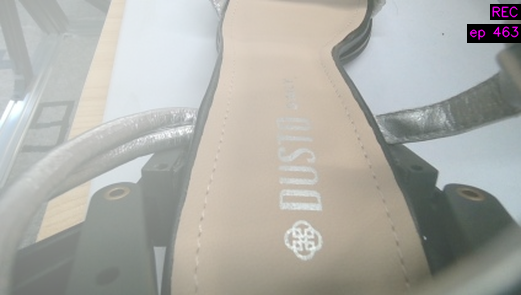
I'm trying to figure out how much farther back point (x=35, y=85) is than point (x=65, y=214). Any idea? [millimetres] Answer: About 917 millimeters.
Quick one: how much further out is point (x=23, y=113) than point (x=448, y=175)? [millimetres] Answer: About 841 millimeters.
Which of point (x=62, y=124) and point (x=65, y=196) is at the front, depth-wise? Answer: Point (x=65, y=196).
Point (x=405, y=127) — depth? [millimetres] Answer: About 72 millimeters.
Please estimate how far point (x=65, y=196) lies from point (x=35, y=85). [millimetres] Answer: About 1234 millimeters.
